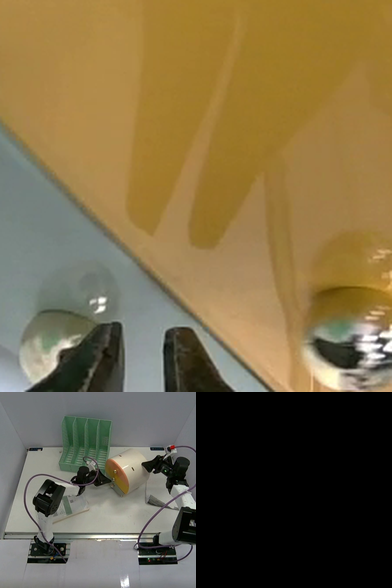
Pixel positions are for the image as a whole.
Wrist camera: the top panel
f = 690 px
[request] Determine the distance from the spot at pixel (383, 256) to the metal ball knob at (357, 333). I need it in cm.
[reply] 1.7 cm
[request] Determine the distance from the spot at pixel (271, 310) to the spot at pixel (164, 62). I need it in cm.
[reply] 6.2 cm
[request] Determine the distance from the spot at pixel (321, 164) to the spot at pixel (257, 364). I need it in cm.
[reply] 6.4 cm
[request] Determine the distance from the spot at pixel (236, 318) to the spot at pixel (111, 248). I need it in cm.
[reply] 3.2 cm
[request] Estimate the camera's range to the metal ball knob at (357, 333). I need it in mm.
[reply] 133 mm
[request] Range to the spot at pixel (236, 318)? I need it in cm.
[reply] 14.9 cm
